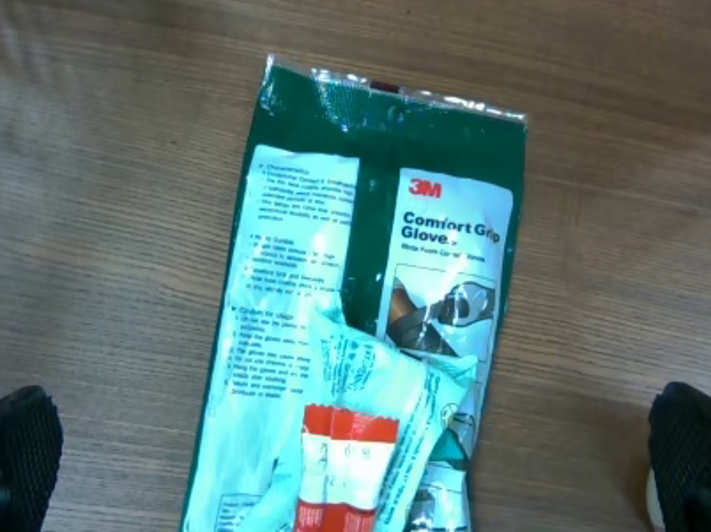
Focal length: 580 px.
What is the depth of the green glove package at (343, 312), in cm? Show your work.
Actual span ≈ 12.5 cm
Edge pixels: (224, 293), (493, 338)
Span in pixels = √((493 − 224)² + (338 − 293)²) = 273 px
Distance from the camera = focal length × actual span / span in pixels = 580 × 12.5 / 273 = 26.6 cm
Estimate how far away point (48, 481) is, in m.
0.092
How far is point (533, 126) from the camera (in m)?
0.306
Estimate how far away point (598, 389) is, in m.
0.287
